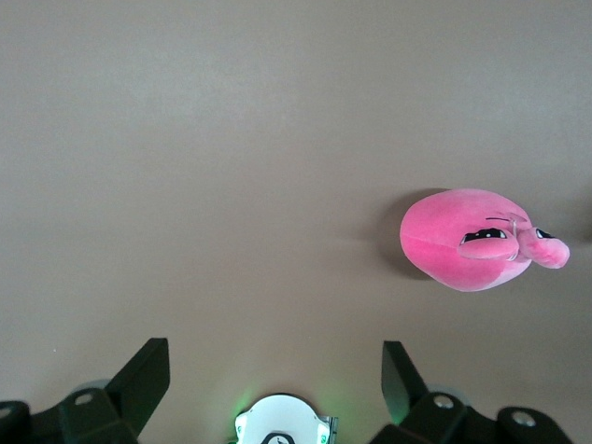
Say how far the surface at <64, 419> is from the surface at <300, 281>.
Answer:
533mm
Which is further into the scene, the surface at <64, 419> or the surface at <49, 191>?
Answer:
the surface at <49, 191>
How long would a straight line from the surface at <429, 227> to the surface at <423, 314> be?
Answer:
198mm
